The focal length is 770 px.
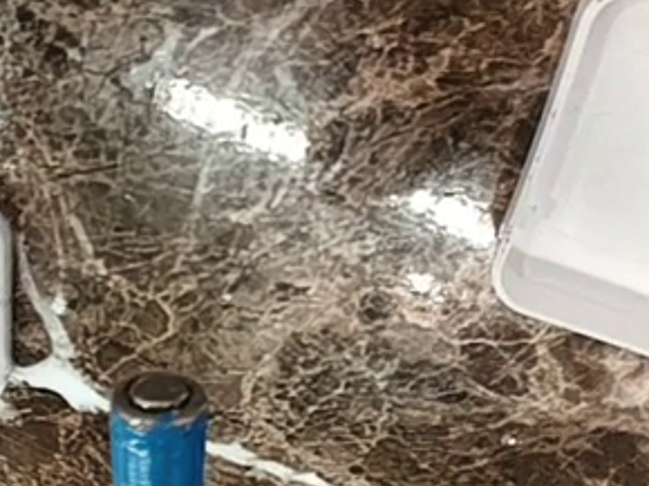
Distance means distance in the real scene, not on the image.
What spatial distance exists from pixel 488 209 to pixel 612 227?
21 millimetres

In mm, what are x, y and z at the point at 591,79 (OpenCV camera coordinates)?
(39, -23, 105)

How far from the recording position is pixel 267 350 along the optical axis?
15.2 centimetres

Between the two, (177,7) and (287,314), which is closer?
(177,7)

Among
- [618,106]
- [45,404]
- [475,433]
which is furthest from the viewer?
[45,404]

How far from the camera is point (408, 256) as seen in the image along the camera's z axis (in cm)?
13.5

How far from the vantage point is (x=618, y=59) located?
0.103 m

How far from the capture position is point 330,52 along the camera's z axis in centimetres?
11.8

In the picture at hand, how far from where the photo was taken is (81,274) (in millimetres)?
151

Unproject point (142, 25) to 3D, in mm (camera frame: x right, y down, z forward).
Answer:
(-29, -36, 121)

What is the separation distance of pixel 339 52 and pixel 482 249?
42 mm

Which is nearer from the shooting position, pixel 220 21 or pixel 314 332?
pixel 220 21

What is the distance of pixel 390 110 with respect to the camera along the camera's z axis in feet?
0.399

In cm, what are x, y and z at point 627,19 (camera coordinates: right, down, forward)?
(4.4, -3.0, 10.0)

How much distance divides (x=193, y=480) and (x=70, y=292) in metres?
0.087

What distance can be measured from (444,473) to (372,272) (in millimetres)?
53

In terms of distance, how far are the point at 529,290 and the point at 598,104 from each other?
0.033m

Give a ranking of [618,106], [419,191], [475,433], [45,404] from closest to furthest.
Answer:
[618,106] < [419,191] < [475,433] < [45,404]

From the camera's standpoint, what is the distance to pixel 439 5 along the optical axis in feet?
0.365

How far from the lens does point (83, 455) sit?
0.598 ft

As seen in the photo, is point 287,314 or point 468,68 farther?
point 287,314

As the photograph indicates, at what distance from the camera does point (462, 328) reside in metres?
0.141

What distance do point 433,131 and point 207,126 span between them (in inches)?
1.50
